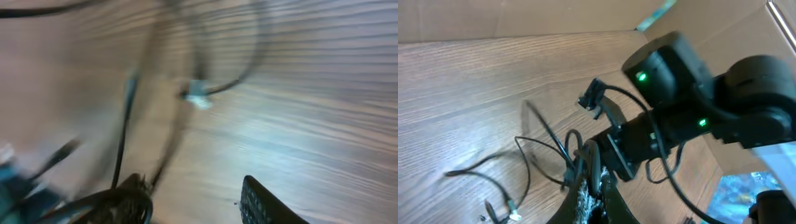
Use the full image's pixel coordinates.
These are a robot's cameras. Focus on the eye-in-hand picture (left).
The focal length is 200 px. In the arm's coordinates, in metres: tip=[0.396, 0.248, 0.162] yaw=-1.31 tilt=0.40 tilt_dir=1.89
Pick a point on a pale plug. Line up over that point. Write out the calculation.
Pale plug: at (198, 98)
Where the gripper would land: (254, 81)
Gap right in the image ≈ -0.073 m
Gap up in the image ≈ -0.034 m
Image right, in the arm's axes = (cos(yaw), sin(yaw)) = (cos(-1.31), sin(-1.31)) = (0.258, -0.966)
Image up, in the arm's axes = (-sin(yaw), cos(yaw)) = (0.966, 0.258)
Move = gap right × image right + gap up × image up = -0.073 × (0.258, -0.966) + (-0.034) × (0.966, 0.258) = (-0.052, 0.062) m
New position = tip + move = (0.396, 0.248) + (-0.052, 0.062) = (0.344, 0.310) m
Distance to move = √((-0.052)² + 0.062²) = 0.081 m
Lined up before moving (within 0.02 m)? 0.081 ≥ 0.02, so no
